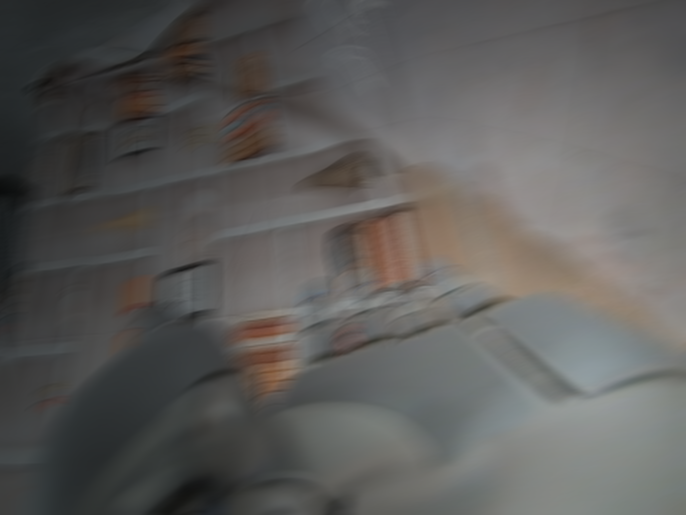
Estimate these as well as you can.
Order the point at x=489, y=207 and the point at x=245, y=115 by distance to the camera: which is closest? The point at x=489, y=207.
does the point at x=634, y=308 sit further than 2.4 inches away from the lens Yes.
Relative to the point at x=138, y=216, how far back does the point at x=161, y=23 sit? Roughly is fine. Around 5 inches.
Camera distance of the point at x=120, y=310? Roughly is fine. Around 24 inches.
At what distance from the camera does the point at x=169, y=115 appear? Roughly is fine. Around 30 inches.
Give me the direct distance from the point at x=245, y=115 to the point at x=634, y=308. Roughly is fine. Around 30 inches.
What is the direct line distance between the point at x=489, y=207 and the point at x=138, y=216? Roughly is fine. Around 28 inches.
